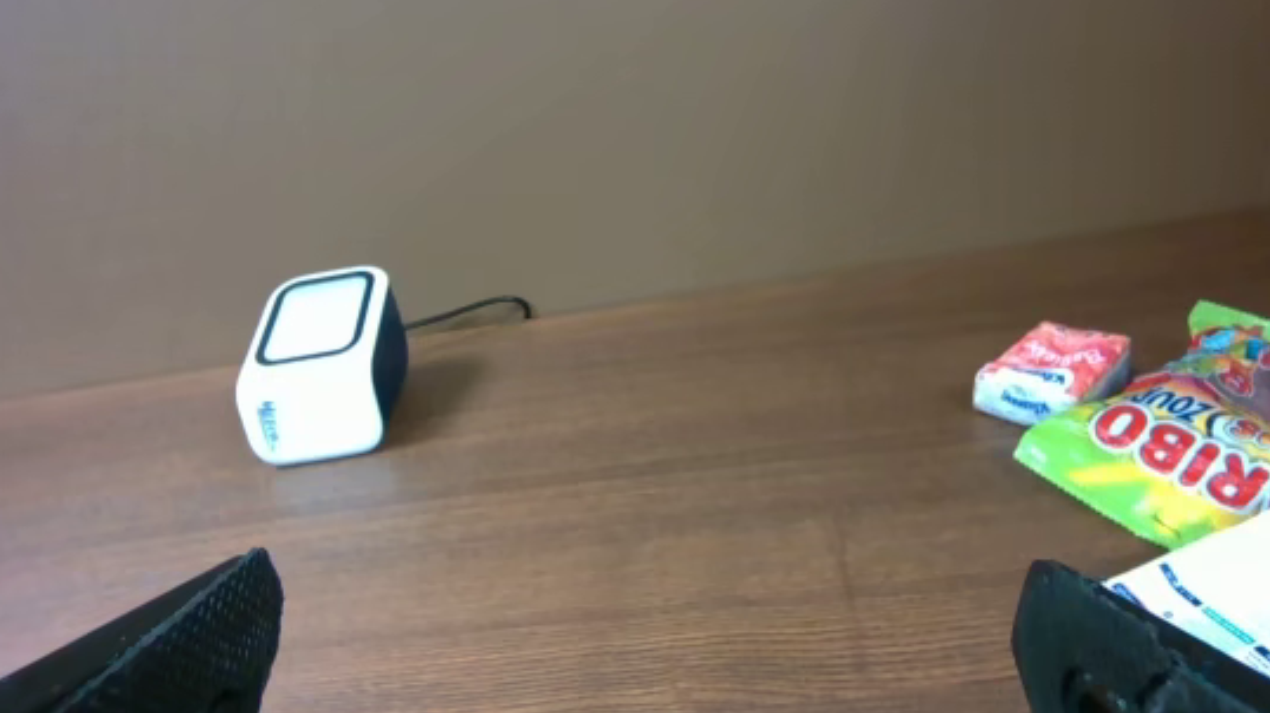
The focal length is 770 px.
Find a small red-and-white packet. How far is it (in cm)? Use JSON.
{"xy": [1065, 364], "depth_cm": 41.1}
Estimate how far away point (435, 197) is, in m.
0.605
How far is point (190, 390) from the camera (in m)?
0.629
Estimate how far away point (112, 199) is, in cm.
60.3
